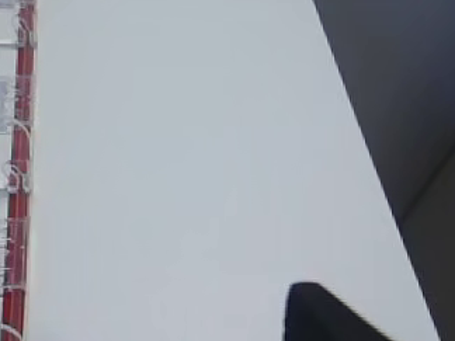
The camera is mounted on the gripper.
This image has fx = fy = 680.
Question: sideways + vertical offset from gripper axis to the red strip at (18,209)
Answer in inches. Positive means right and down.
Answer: -2, 3

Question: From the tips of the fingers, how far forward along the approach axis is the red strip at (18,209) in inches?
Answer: 8

